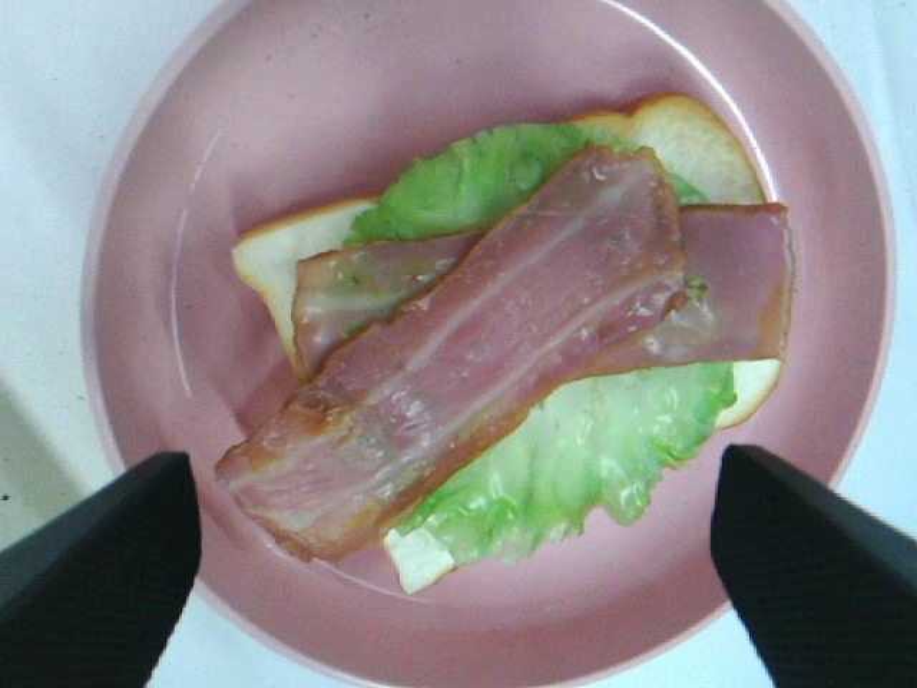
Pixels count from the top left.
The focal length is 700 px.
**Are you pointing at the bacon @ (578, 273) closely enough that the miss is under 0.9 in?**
no

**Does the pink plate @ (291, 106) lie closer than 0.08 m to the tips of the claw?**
no

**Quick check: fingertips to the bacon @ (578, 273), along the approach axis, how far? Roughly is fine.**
around 6 cm

